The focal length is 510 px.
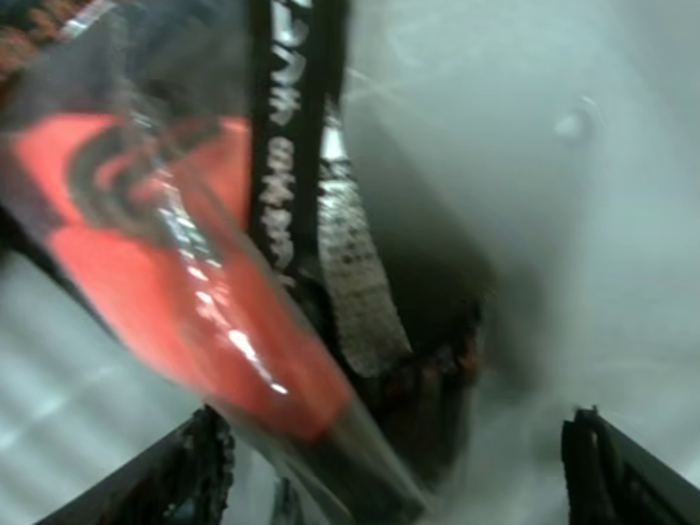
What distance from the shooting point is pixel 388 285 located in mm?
101

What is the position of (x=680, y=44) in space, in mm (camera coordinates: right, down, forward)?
(61, -40, 87)

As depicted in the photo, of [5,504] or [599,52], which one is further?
[5,504]

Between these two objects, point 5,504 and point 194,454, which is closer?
point 194,454

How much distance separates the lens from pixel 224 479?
96 mm

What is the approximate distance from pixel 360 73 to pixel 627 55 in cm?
4.9

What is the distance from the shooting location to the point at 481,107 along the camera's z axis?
3.58 inches

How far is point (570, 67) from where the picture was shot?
8.8 centimetres

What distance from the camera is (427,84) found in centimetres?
9.0

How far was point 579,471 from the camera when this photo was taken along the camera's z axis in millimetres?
84

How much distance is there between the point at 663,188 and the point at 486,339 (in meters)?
0.05

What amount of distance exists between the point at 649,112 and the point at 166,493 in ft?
0.34

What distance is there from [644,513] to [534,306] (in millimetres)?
46

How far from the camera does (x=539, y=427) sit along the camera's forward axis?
108 mm

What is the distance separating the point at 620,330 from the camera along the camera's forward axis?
0.335 feet

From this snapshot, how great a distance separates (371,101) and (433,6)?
19mm

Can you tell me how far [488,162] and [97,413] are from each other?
94 mm

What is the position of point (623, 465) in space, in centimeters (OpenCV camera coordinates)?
(3.9, 2.9, 6.8)

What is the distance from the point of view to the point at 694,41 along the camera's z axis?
0.284 ft

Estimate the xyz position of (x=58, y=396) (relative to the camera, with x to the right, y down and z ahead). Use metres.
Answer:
(-0.059, 0.027, 0.108)

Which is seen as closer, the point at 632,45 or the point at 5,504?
the point at 632,45
